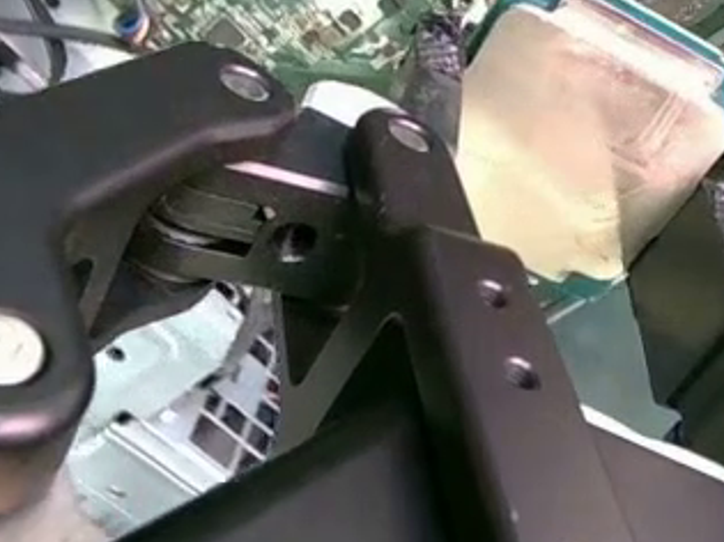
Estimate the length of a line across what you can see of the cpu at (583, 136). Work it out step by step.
True span: about 4.1 cm
Endpoints: (468, 68), (686, 196)
Span in the image = sqrt((686 - 468)^2 + (196 - 68)^2) = 253 px
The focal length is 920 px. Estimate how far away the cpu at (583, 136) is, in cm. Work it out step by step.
Depth = focal length * true span / span in the image = 920 * 4.1 / 253 = 14.9 cm
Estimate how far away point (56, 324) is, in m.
0.065
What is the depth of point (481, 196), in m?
0.149
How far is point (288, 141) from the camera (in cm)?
10.7
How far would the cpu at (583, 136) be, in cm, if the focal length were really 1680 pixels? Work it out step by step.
Depth = focal length * true span / span in the image = 1680 * 4.1 / 253 = 27.2 cm
